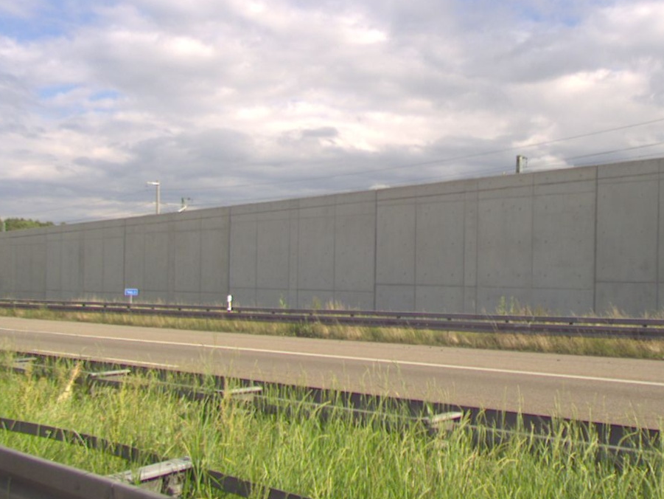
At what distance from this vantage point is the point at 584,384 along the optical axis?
1222cm

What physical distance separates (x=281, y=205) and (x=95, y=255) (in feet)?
57.3

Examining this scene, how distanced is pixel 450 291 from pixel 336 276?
6.23 m

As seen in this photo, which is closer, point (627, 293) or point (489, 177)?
point (627, 293)

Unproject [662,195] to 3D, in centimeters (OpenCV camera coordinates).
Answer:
(1077, -172, 2335)

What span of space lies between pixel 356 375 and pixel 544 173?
1529 centimetres

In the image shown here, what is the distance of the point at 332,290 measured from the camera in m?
33.4

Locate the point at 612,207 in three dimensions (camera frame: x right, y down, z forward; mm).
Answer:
(9564, -1408, 24511)

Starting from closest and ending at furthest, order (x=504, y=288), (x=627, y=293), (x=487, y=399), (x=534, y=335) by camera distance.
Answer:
(x=487, y=399) < (x=534, y=335) < (x=627, y=293) < (x=504, y=288)

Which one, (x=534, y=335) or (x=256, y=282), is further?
(x=256, y=282)

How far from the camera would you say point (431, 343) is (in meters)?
21.7

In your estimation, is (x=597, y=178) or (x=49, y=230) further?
(x=49, y=230)

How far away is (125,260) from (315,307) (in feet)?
68.7

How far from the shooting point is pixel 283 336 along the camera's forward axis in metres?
26.3

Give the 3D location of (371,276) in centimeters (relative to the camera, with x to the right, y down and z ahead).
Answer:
(175, 113, 3178)

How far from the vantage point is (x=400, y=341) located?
22628mm

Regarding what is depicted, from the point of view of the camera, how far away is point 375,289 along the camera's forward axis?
104ft

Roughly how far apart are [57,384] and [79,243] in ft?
145

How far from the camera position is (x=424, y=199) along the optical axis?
1184 inches

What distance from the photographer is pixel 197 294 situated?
40.4m

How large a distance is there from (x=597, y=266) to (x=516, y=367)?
11349mm

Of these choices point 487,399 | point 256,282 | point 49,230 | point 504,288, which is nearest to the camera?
point 487,399

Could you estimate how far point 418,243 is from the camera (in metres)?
30.1
